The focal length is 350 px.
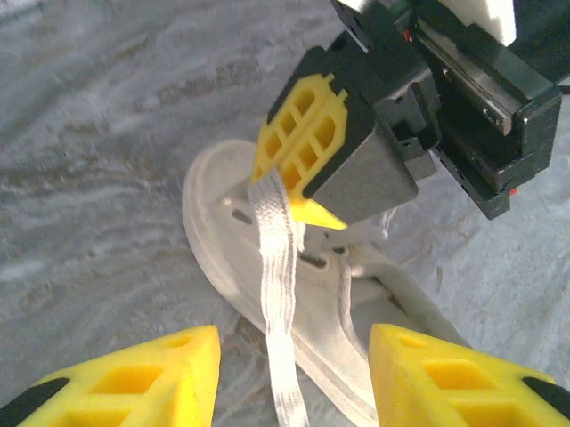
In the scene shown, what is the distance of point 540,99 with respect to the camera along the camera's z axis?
0.09 m

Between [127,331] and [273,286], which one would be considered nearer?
[273,286]

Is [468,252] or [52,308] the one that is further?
[468,252]

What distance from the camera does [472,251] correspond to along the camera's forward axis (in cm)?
30.6

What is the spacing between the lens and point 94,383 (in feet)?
0.21

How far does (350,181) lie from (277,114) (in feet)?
0.15

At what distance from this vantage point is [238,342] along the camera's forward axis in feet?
0.81

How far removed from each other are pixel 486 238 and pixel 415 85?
10.14 inches

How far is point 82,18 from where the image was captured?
1.290ft

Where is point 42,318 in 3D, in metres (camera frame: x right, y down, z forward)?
(-0.170, 0.072, 0.237)

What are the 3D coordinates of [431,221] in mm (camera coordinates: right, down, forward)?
(129, 6, 317)

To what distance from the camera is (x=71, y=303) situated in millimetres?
245

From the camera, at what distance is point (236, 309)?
25.5 centimetres

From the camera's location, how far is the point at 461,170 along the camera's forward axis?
0.13 metres

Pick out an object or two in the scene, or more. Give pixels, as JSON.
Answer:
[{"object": "lace", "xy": [278, 258]}]

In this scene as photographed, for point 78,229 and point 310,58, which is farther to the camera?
point 78,229

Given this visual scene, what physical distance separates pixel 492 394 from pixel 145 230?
266mm

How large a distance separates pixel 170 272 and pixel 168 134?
137 millimetres
